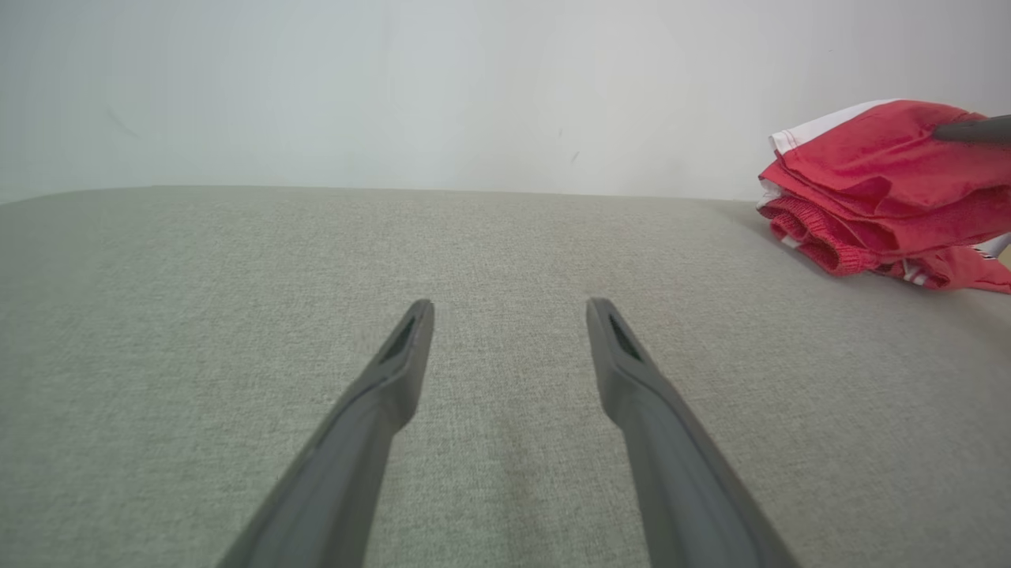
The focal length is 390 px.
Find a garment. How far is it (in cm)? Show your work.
Position in the image: (885, 190)
Endpoints: (882, 273), (893, 100)
Size in the image = √((893 − 882)² + (273 − 100)²) = 173 px
True size ≈ 13.9 cm
Distance from the camera = focal length × true size / size in the image = 390 × 13.9 / 173 = 31.3 cm
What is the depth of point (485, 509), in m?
0.130
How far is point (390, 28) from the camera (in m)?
0.417
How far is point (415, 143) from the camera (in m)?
0.487
